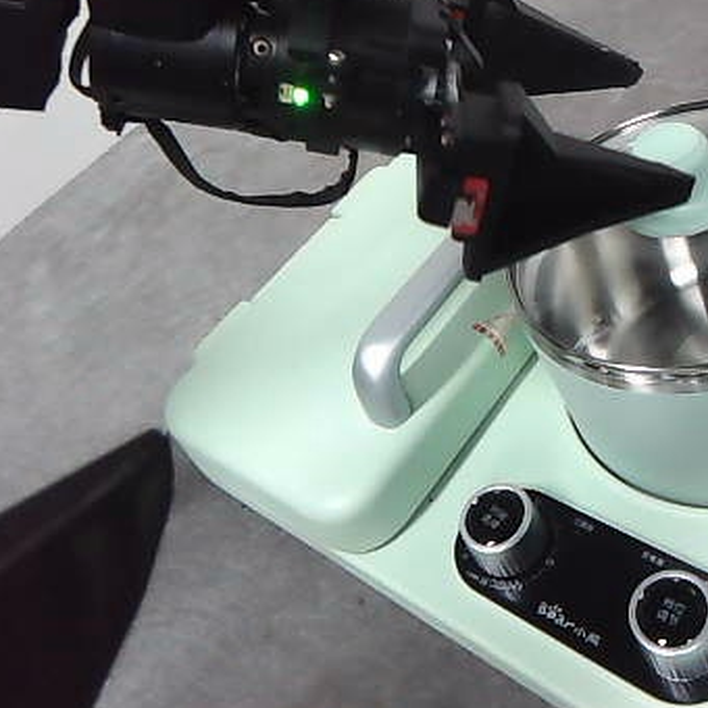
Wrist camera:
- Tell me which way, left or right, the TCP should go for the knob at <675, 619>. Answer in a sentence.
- To reach the knob at <675, 619>, the hand has to go right.
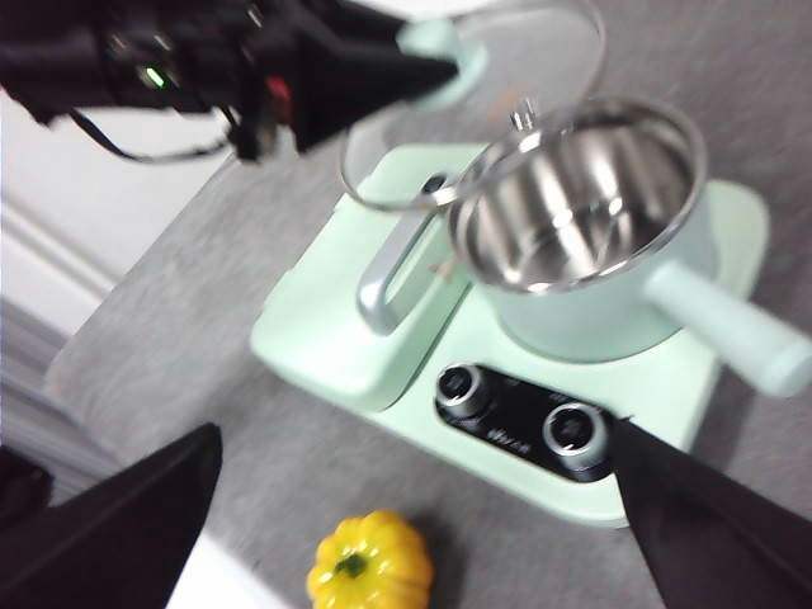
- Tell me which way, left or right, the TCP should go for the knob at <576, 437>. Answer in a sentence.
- To reach the knob at <576, 437>, the hand has to go right.
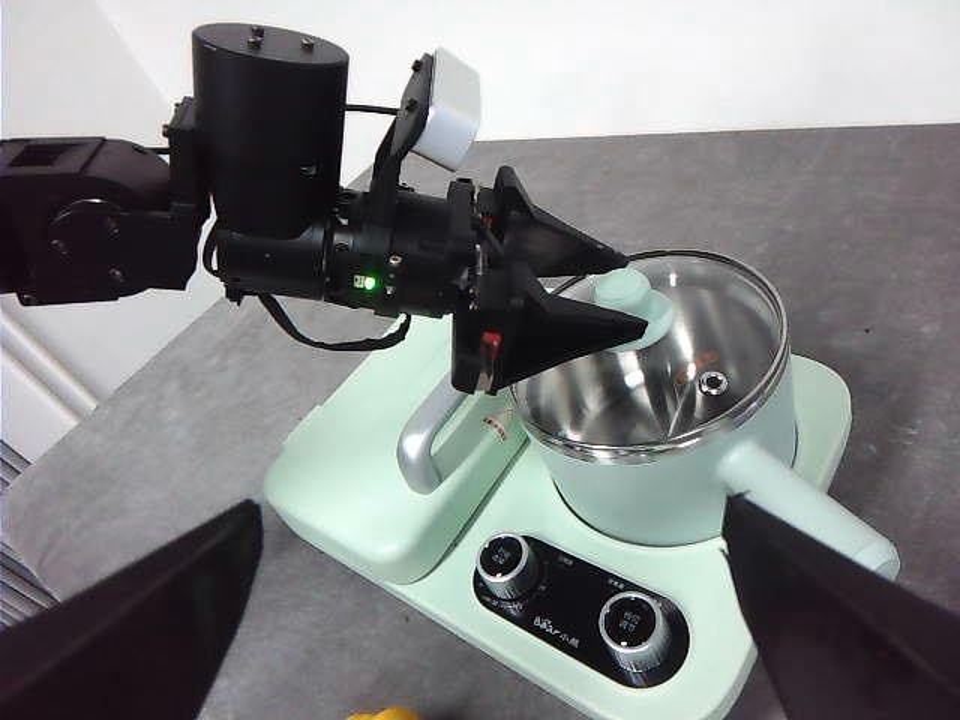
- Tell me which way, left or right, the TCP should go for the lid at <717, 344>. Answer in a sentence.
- To reach the lid, the hand has to go right.
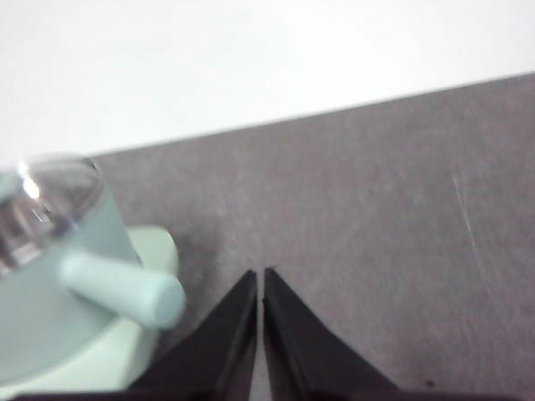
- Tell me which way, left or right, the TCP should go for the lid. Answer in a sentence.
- To reach the lid, the hand has to go left.
